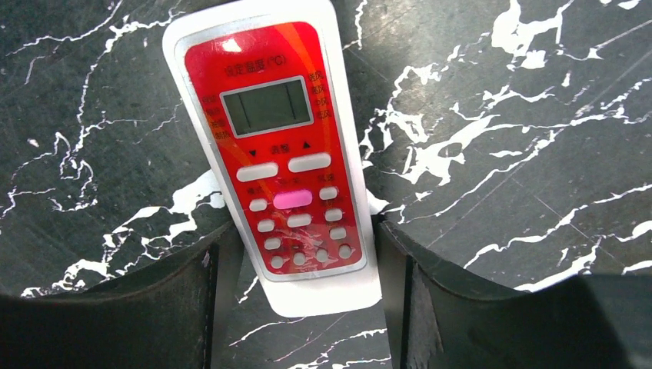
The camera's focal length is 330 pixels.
Input: What depth would a depth sensor at the camera report for the spot at pixel 281,94? Tell me briefly.
Output: About 10.4 centimeters from the camera.
Input: Is the distance from the camera to the spot at pixel 535,181 greater than the distance to the spot at pixel 540,311?
Output: Yes.
Input: How far away does the spot at pixel 587,171 sit from the point where this was shot? Tell me briefly.
Output: It's about 13.8 centimeters away.
Input: what is distance of the spot at pixel 489,189 to the camera
Tell me briefly.
Output: Maybe 14.3 centimeters.
Input: How far apart, point to point, are the spot at pixel 540,311 and the spot at pixel 489,189? Tell me briefly.
Output: Roughly 11.3 centimeters.
Input: Measure the spot at pixel 250,60 to the spot at pixel 281,94, straight line. Tell me briefly.
Output: Straight line: 1.3 centimeters.
Input: nearer the camera? the spot at pixel 250,60 or the spot at pixel 244,264
Tell me briefly.
Output: The spot at pixel 250,60 is nearer the lens.
